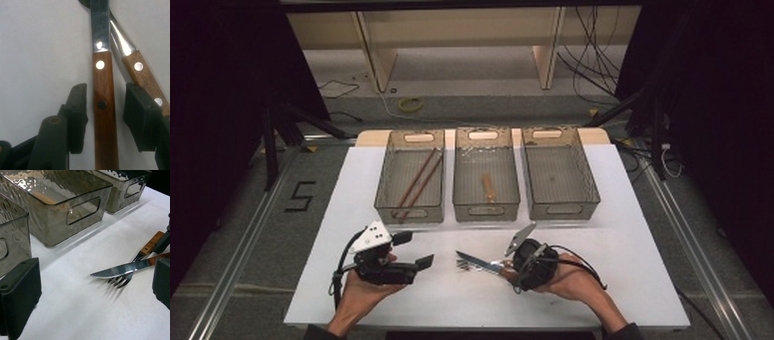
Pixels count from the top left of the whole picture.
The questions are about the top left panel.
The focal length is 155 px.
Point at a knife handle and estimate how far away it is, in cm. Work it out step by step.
Pixel: (103, 117)
Edges: (94, 111), (114, 110)
Size in pixels = sqrt((114 - 94)**2 + (111 - 110)**2) = 20 px
True size ~ 1.3 cm
Depth = focal length * true size / size in pixels = 155 * 1.3 / 20 = 10.1 cm
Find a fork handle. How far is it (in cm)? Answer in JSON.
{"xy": [143, 76], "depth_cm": 10.3}
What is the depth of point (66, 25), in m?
0.123
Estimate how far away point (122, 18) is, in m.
0.121
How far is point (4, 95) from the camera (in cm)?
11.9
